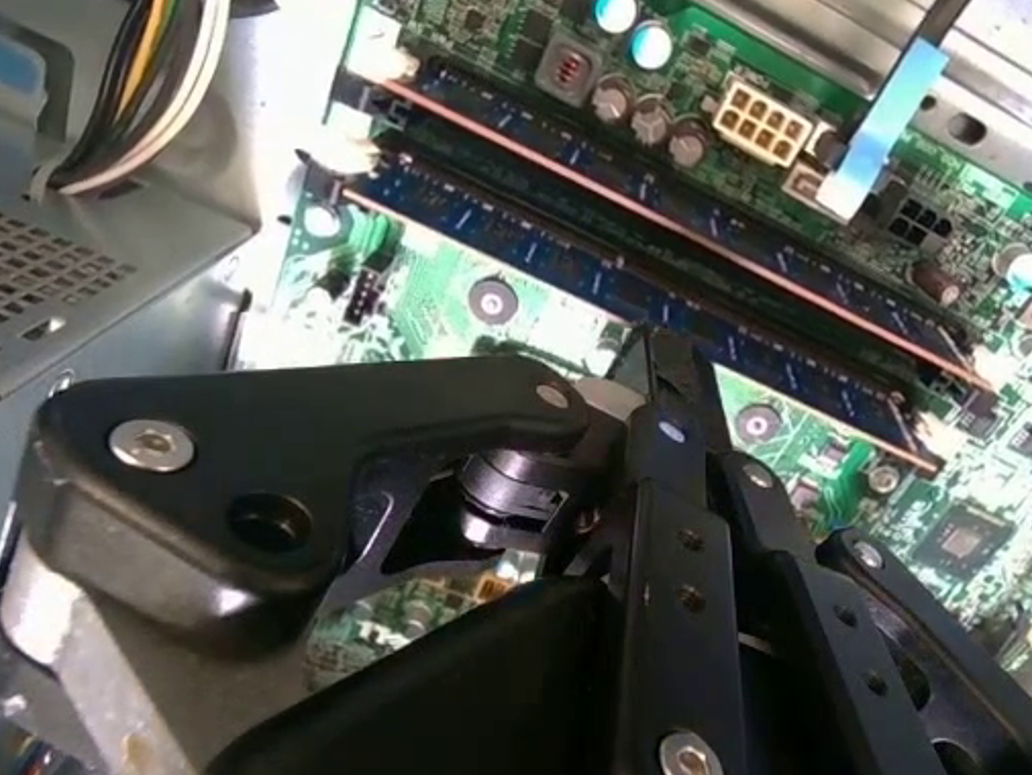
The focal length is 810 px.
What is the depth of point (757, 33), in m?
0.175
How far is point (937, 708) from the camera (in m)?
0.101
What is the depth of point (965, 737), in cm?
9.7
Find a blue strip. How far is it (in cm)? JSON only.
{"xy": [851, 184], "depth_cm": 16.0}
